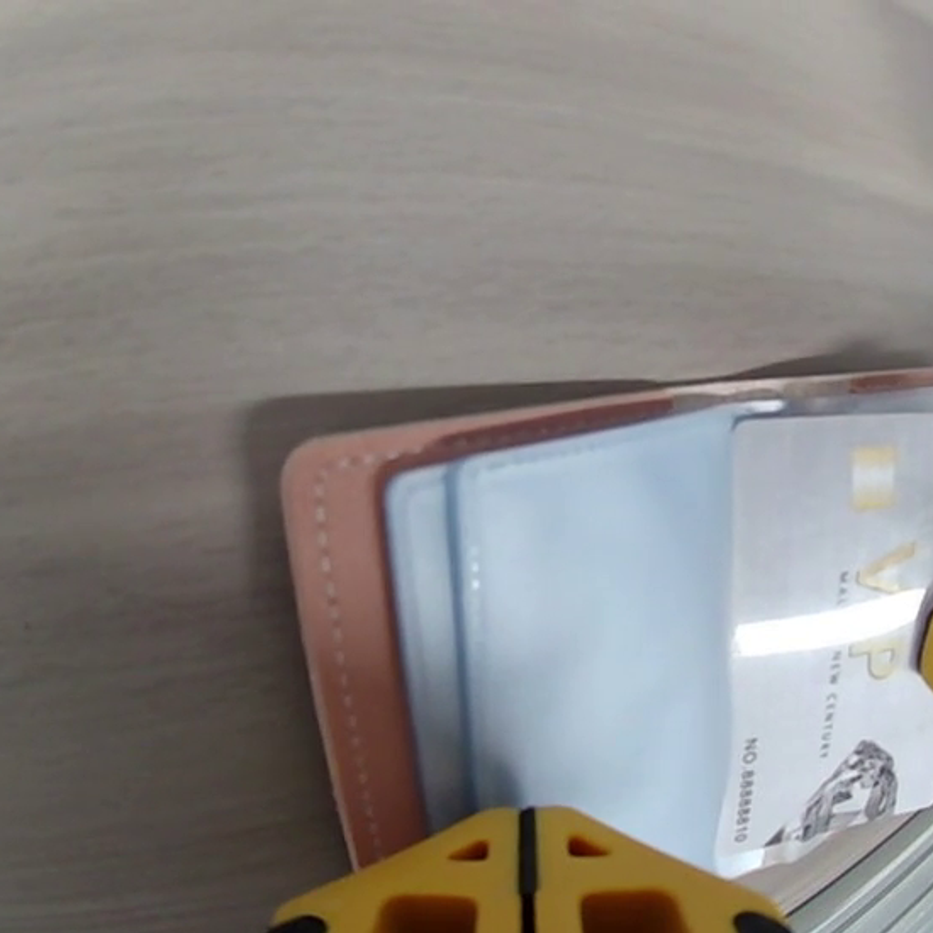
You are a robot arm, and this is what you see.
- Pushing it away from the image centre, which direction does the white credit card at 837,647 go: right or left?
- Right
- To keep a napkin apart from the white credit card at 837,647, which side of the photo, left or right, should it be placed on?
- Left
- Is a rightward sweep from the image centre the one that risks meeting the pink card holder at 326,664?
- No
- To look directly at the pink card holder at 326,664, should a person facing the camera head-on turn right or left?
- Right
